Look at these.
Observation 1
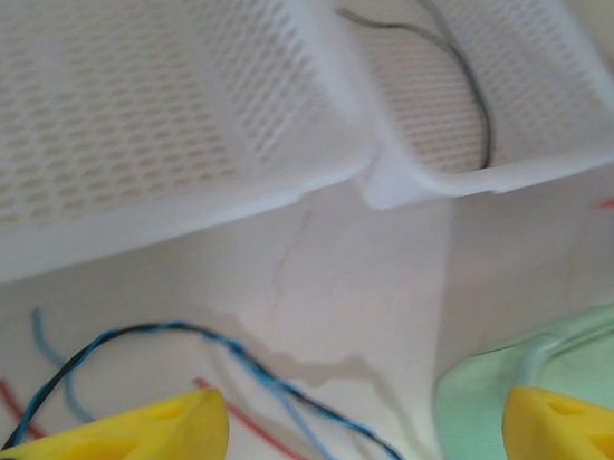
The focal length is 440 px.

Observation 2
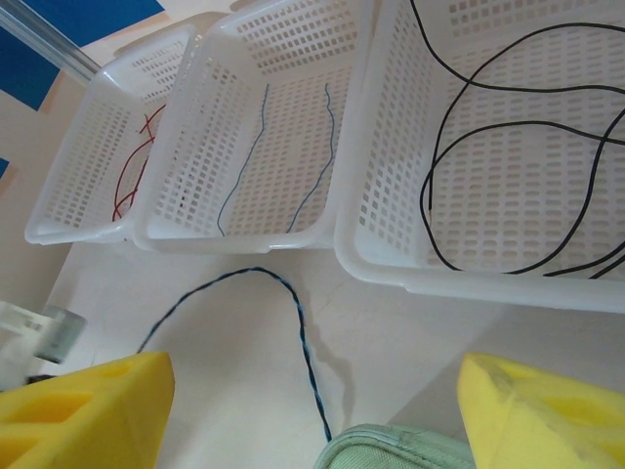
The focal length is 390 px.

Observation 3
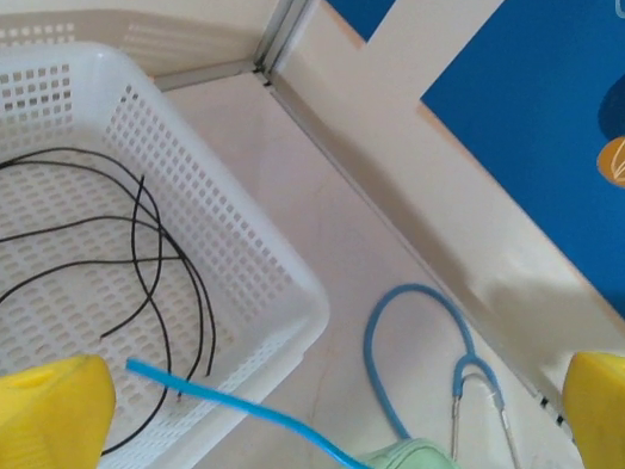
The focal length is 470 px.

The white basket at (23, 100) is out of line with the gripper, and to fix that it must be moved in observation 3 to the right.
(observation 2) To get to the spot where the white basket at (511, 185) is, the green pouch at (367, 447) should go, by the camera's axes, 14.5 centimeters to the right, 18.0 centimeters up and 10.1 centimeters forward.
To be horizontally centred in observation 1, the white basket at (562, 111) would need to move left.
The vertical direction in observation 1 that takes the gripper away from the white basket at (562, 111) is down.
